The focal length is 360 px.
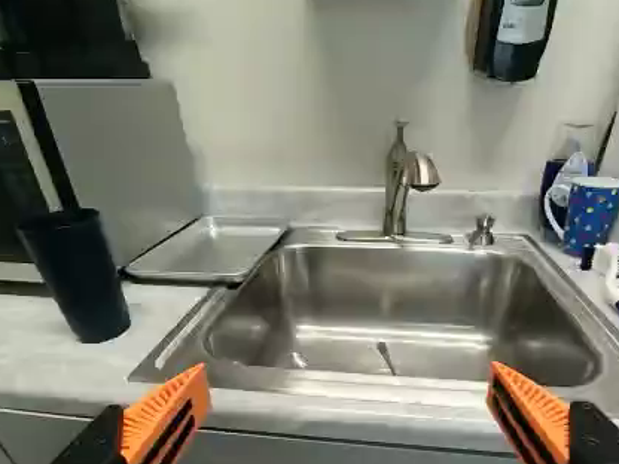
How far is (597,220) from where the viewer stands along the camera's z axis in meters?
0.590

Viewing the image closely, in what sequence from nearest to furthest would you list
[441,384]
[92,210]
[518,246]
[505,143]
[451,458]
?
[451,458] < [441,384] < [92,210] < [518,246] < [505,143]

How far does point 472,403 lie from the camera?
1.095 ft

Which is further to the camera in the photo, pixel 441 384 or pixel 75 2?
pixel 75 2

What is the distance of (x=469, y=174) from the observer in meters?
0.801

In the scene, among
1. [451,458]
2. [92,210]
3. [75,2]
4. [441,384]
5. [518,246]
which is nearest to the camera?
[451,458]

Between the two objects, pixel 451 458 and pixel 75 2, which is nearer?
pixel 451 458

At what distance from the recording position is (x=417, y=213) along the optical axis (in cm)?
82.2

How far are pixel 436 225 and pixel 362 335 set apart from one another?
313 millimetres

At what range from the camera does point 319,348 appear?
0.733 metres

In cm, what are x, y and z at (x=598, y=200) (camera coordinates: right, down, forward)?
(50.4, -5.8, 58.2)

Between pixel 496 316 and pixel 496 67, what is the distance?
47.0 centimetres

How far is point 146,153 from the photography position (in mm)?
721

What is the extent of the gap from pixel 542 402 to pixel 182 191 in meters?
0.818

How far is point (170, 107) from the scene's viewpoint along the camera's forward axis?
0.798 m

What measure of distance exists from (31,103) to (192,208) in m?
0.396

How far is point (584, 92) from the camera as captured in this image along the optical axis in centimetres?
69.9

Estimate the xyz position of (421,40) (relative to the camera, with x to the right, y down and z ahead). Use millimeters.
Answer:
(223, -370, 742)

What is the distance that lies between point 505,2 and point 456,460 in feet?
2.312

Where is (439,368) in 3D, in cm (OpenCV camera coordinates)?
(25.7, 26.9, 64.6)

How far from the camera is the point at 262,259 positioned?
696 millimetres

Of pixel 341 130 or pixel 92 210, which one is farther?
pixel 341 130

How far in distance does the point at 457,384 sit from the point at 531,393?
26.5 centimetres
